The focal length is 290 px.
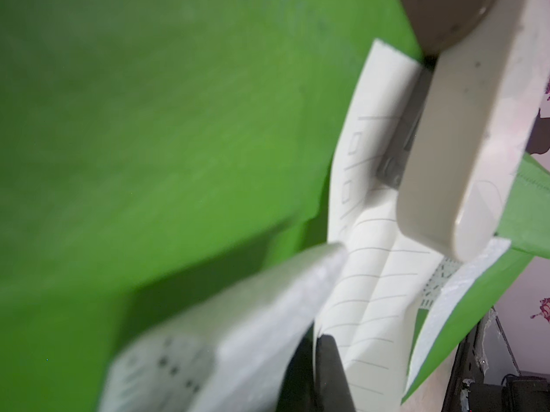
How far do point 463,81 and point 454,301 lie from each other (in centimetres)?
11.9

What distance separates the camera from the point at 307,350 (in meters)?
0.085

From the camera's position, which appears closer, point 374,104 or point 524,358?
point 374,104

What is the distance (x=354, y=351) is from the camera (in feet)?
0.438

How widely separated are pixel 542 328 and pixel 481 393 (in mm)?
388

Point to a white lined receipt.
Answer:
(370, 285)

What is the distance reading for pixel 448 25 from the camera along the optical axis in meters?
0.063

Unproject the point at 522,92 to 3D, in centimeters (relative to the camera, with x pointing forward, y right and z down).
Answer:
(5.9, 5.6, -2.4)

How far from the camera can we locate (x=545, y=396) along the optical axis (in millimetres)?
354

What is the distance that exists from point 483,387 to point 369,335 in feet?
1.586

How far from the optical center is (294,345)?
7.0 centimetres

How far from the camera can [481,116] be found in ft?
0.195

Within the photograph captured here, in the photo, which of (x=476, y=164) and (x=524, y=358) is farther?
(x=524, y=358)

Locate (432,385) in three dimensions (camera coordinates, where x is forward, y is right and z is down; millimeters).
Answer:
(426, 238, 253)

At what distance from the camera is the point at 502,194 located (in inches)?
2.68

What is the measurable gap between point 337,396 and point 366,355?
7.7 cm

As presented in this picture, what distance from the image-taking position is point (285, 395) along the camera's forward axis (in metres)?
0.073

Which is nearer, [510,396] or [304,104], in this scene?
[304,104]
